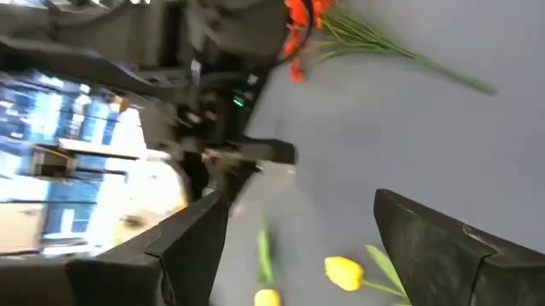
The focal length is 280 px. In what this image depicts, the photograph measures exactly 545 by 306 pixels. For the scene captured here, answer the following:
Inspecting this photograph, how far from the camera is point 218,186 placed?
0.275 m

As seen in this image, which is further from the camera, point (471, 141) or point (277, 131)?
point (277, 131)

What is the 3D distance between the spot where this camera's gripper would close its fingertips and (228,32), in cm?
16.2

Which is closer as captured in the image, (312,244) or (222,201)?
(222,201)

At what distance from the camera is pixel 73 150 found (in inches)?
129.99

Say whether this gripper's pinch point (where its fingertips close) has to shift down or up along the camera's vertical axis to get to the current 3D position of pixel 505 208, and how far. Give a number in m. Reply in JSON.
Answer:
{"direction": "down", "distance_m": 0.027}

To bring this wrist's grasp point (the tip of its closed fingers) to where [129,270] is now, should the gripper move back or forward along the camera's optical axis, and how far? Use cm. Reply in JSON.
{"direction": "back", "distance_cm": 6.1}

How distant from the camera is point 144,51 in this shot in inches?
9.93

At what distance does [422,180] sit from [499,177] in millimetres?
66

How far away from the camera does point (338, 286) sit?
351mm

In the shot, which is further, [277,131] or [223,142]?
[277,131]

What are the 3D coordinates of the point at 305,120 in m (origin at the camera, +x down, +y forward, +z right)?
(-0.056, 0.438, 0.047)

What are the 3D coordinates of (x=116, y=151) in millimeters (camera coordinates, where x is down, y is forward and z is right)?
(-53, 3538, -2055)

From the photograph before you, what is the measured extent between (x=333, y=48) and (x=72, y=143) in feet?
12.549

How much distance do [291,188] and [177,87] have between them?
25.8 centimetres

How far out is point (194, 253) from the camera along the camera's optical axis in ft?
0.246

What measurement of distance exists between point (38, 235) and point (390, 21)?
5.342 metres

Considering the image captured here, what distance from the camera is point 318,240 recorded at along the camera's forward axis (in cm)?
38.5

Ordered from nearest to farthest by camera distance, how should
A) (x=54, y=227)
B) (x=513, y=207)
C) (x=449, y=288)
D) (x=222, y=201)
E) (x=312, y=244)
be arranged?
(x=449, y=288) → (x=222, y=201) → (x=513, y=207) → (x=312, y=244) → (x=54, y=227)

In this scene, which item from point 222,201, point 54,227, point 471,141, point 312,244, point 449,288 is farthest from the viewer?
point 54,227

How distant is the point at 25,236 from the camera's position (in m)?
3.939

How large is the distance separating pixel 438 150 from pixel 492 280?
0.863 feet

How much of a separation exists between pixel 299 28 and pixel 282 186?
263 mm

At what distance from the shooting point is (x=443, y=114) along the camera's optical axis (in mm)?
285

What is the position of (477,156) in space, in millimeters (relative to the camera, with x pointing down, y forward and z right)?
(1, 257, 190)

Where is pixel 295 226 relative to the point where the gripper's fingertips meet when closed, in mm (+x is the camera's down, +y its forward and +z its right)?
(90, 313, 21)

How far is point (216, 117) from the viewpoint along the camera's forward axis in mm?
262
